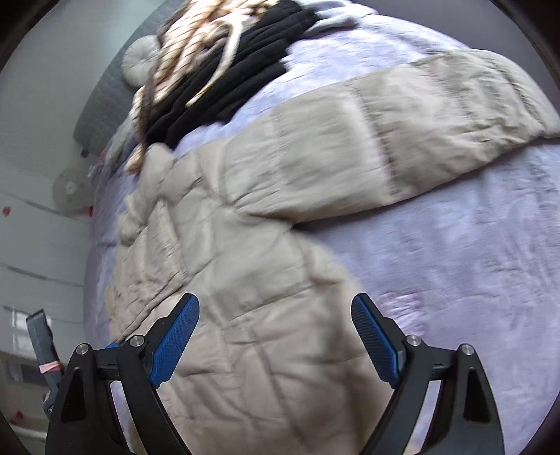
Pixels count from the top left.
The front-to-back separation from the outstretched sleeve at [402, 139] back to the point at [245, 223] is 6.7 centimeters.
The point at [346, 261] has a depth from the camera of 17.2 centimeters.
The camera's distance to the point at [127, 82] comes out to 86.2 centimeters.
The point at [231, 83] sits 29.4 centimeters from the camera.
The z-distance from the camera to the point at [214, 306] is 20.4 centimeters.
Measured from the camera, the point at [239, 401] is 14.3 centimeters away.
The distance separating the outstretched sleeve at [402, 139] and the point at [245, 223] is roughly 16.0 centimeters.
Measured from the camera, the point at [344, 279] is 15.0 centimeters away.
